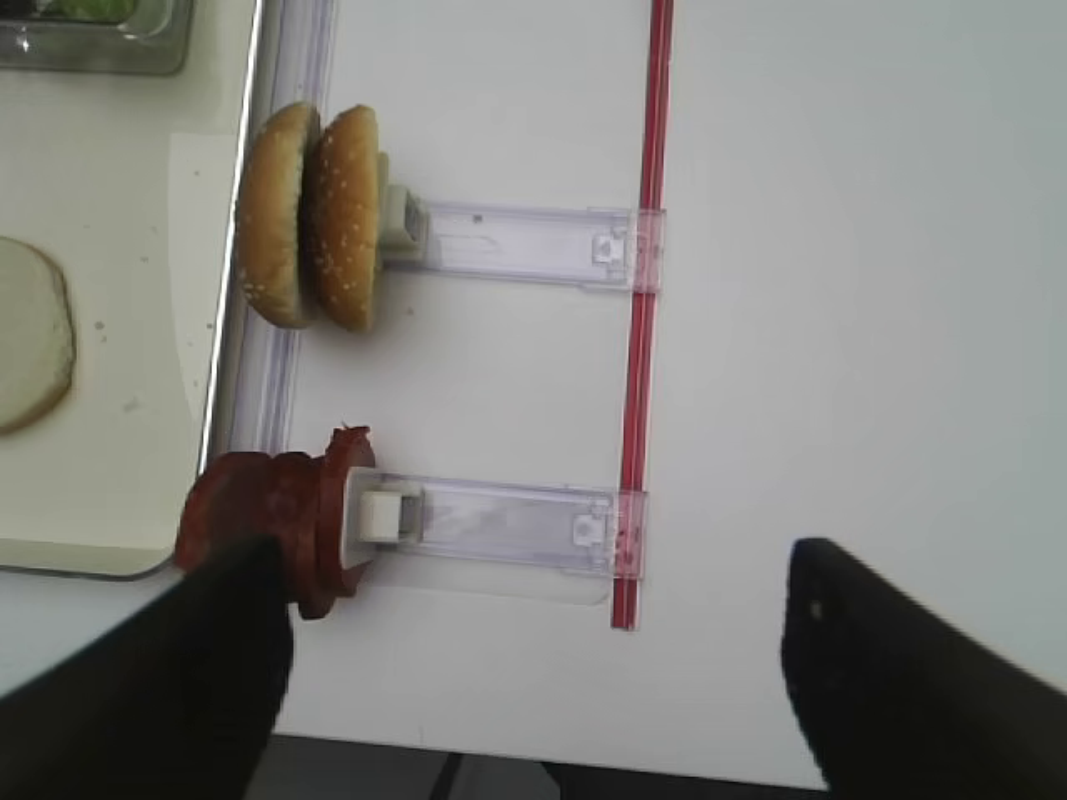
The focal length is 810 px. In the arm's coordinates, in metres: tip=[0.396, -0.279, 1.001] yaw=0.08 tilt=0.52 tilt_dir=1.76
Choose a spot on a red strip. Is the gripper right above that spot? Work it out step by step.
Red strip: pixel (642, 312)
Spot straight below the gripper: (563, 524)
Error right in the picture ≈ 0.036 m
Error up in the picture ≈ 0.096 m
Picture right, in the arm's axes = (cos(yaw), sin(yaw)) = (cos(0.08), sin(0.08)) = (0.997, 0.080)
Picture up, in the arm's axes = (-sin(yaw), cos(yaw)) = (-0.080, 0.997)
Move = error right × picture right + error up × picture up = 0.036 × (0.997, 0.080) + 0.096 × (-0.080, 0.997) = (0.028, 0.099) m
Goal = tip + move = (0.396, -0.279) + (0.028, 0.099) = (0.424, -0.180) m
Length of the move = √(0.028² + 0.099²) = 0.103 m
Lined up (within 0.02 m)? 0.103 ≥ 0.02, so no
